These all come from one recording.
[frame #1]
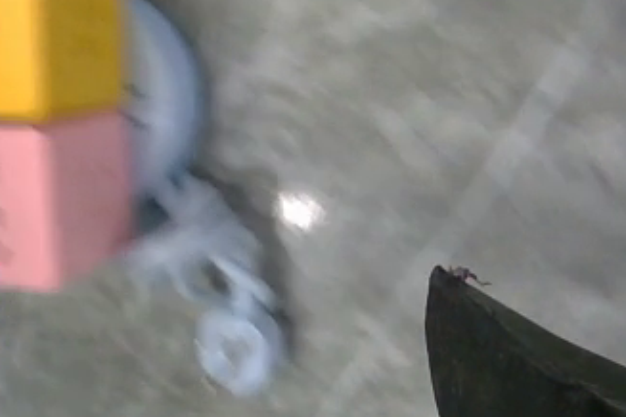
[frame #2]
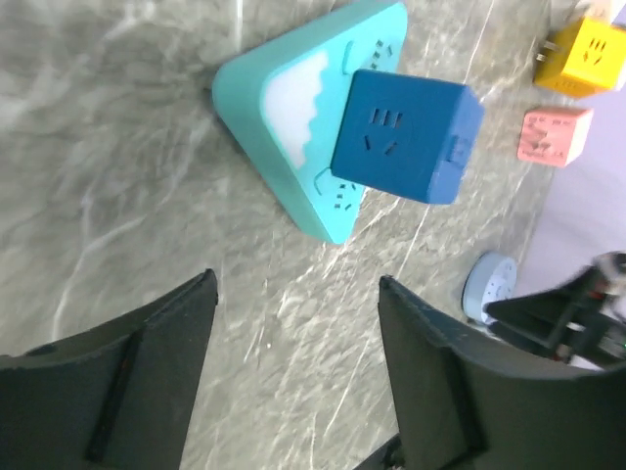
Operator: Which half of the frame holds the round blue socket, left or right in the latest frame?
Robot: right
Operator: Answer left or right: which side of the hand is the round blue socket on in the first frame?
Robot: left
